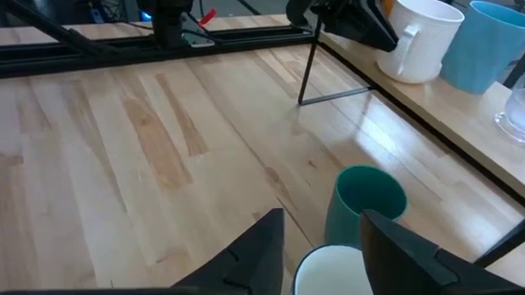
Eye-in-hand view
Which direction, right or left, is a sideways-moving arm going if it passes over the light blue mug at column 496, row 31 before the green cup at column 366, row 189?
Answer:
Left.
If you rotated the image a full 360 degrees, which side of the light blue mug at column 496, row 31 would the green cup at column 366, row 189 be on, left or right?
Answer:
Left.
